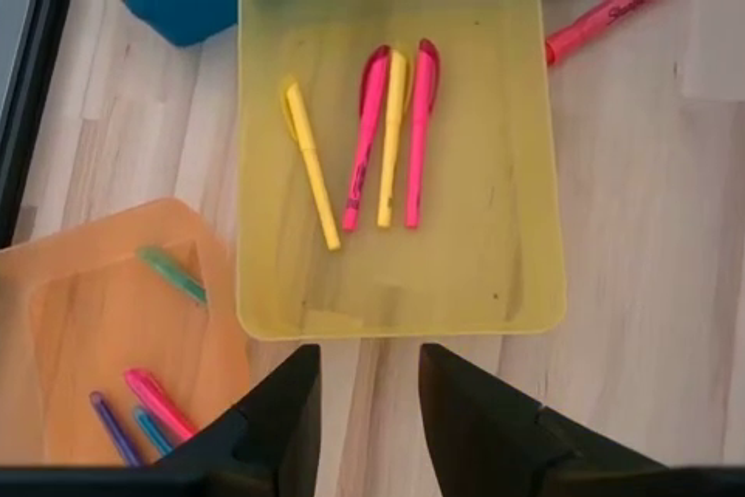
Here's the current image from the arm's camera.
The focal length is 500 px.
Prompt: Would cropping away the right half of the photo leave the purple marker located at (123, 442) in it?
Response: yes

Prompt: If the pink marker located at (428, 59) rolls and bumps the purple marker located at (123, 442), does the purple marker located at (123, 442) get pushed right or left as the camera sees it?
Response: left

